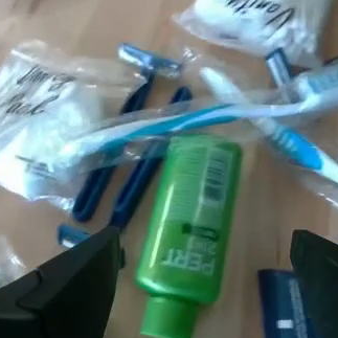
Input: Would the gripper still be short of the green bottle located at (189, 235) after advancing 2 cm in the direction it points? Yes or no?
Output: yes
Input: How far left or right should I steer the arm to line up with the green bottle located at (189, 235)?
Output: 0.4 cm left
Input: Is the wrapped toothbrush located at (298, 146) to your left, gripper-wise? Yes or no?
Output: no
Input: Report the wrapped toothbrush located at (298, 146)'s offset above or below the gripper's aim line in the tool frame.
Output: 1.6 cm up
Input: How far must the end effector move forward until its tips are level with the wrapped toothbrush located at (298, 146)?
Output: 8.3 cm
